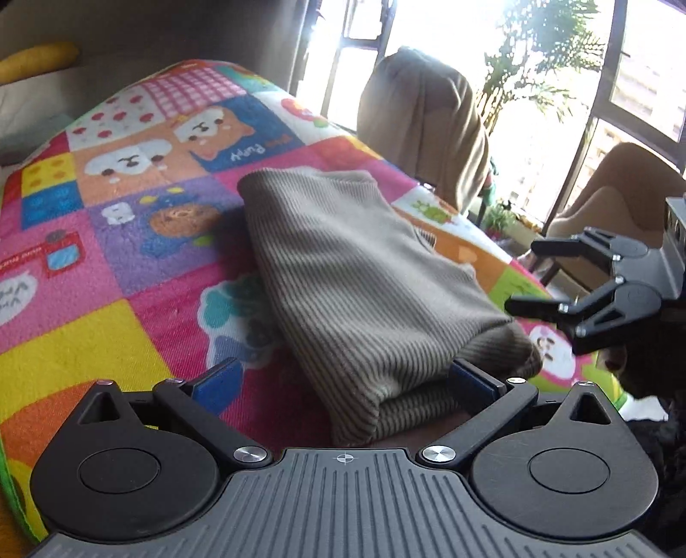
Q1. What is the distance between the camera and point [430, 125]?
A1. ~116.1 centimetres

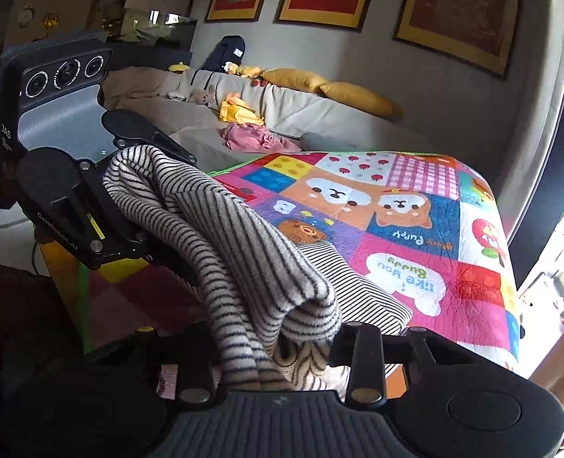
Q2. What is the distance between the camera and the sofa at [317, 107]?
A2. ~153.1 centimetres

